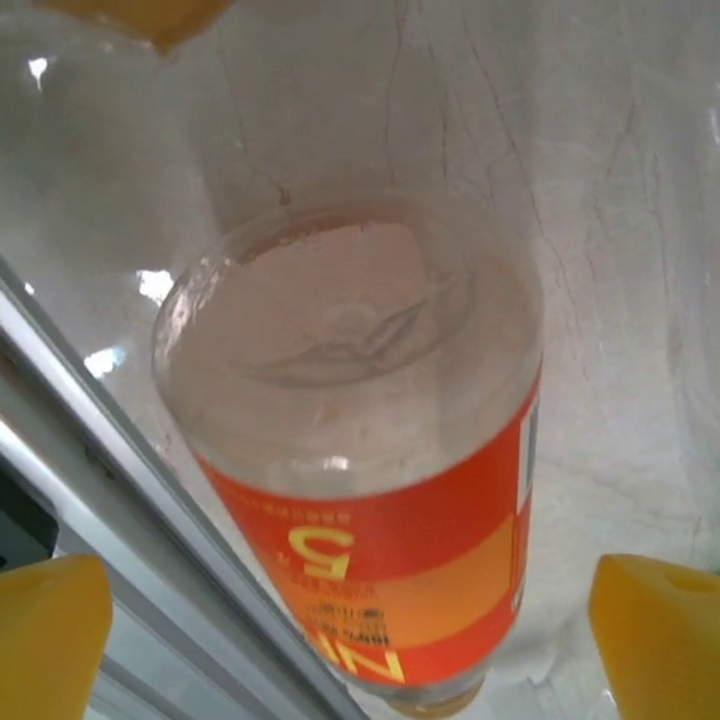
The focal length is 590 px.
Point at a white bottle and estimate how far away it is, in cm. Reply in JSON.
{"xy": [404, 434], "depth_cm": 7.2}
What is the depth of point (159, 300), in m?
0.123
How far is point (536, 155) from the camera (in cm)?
11.5
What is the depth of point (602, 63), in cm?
10.5
